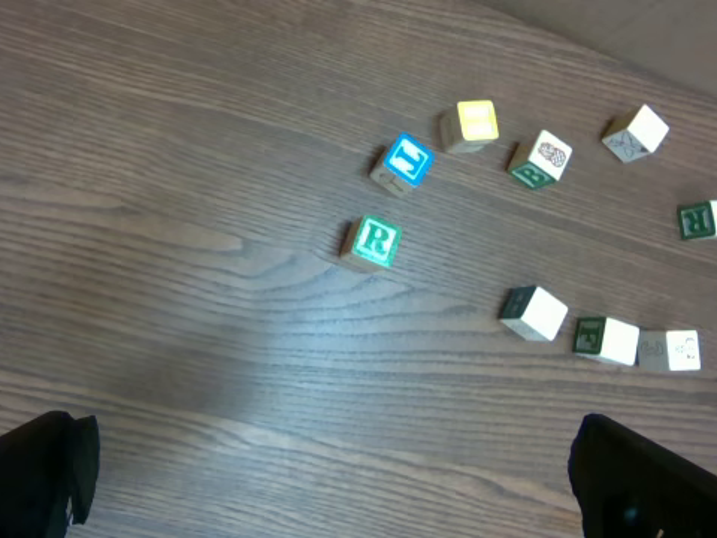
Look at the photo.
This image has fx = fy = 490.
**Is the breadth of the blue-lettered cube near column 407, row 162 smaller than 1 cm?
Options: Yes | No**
No

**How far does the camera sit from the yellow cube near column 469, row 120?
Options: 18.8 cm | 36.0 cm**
36.0 cm

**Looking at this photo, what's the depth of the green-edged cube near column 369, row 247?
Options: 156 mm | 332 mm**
332 mm

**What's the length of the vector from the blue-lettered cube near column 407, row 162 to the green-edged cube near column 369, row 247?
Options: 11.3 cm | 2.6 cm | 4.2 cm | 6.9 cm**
6.9 cm

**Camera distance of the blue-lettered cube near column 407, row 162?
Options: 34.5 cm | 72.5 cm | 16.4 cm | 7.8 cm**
34.5 cm

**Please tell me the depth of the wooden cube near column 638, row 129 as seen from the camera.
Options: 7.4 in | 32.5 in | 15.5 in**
15.5 in

